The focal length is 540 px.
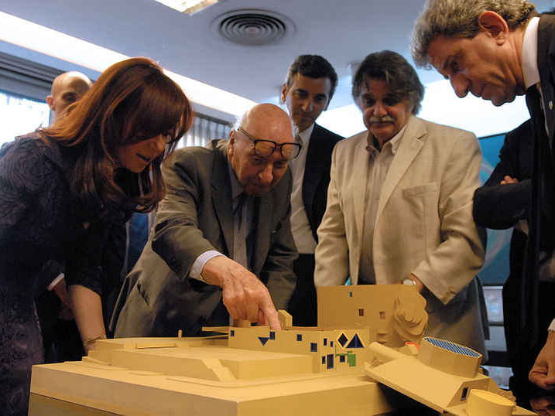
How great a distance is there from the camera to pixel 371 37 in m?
3.95

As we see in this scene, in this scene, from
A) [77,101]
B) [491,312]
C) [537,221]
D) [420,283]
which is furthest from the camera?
[491,312]

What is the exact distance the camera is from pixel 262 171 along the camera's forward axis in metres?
1.70

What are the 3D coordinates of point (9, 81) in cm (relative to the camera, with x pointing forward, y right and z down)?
(420, -205, -97)

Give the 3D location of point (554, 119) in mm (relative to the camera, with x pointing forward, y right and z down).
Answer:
(1040, 535, -171)

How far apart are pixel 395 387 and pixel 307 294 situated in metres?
1.36

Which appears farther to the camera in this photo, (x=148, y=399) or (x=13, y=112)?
(x=13, y=112)

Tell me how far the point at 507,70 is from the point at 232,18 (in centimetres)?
277

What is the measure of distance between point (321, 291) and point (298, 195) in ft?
3.30

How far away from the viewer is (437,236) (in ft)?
5.94

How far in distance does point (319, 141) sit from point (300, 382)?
1731 millimetres

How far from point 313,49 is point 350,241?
2.58 m

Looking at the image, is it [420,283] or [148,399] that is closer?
[148,399]

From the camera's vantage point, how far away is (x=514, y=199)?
5.45ft

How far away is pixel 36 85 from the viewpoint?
4.32 metres

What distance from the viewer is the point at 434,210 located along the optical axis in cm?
182

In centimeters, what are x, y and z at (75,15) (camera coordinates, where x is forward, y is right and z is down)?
(373, -138, -132)

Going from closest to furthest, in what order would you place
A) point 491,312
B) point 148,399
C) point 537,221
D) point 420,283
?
point 148,399 < point 537,221 < point 420,283 < point 491,312

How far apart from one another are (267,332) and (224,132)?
4.64 metres

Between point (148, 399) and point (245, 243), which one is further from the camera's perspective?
point (245, 243)

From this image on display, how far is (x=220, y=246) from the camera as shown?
5.52ft

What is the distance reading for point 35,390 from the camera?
0.98 metres

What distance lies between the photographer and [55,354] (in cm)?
322
